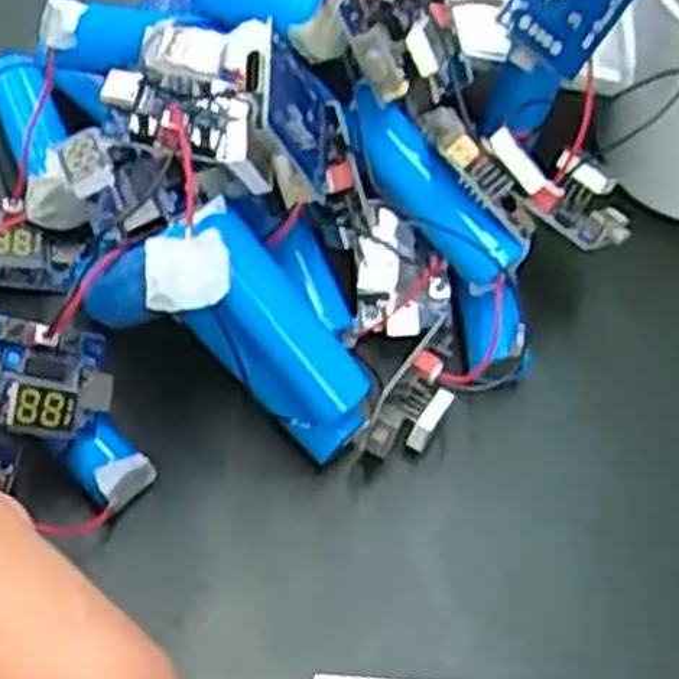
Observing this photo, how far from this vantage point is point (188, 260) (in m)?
0.184

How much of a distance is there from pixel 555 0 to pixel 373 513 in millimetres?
113

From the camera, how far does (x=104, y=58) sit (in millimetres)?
240

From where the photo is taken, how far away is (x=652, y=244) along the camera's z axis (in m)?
0.275

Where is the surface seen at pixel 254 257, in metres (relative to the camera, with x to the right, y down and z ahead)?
(-0.017, -0.016, 0.215)

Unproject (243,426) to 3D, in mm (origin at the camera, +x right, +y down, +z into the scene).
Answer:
(-21, 19, 233)

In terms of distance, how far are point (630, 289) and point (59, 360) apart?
0.143 m

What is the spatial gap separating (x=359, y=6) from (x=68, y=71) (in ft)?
0.262

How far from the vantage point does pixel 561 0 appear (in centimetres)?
23.1

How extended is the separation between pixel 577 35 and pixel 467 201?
40mm

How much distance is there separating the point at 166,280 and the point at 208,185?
1.47 inches

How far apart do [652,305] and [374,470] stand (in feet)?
0.287

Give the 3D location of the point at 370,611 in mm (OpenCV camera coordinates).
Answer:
(7, 59, 227)

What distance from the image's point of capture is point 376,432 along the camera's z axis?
0.223 meters

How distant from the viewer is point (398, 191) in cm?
23.7

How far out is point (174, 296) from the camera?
0.598 ft

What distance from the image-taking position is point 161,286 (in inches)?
7.15

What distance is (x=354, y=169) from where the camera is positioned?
0.221 m

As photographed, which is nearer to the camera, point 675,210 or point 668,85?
point 668,85
